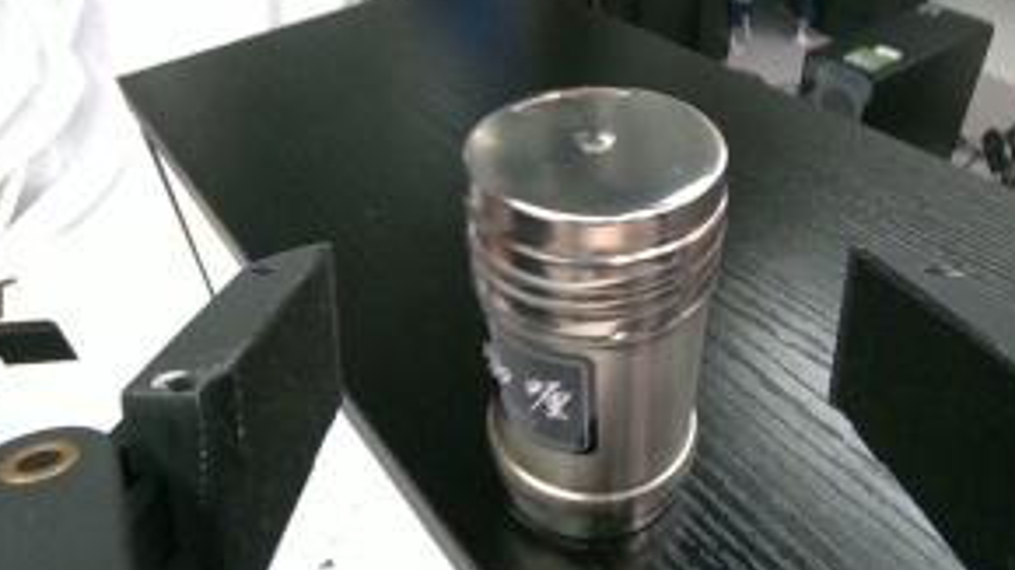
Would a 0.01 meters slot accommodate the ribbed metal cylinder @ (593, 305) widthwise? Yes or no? no
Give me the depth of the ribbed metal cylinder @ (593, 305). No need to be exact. 0.11 meters
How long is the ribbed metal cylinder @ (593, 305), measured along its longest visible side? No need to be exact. 0.09 meters
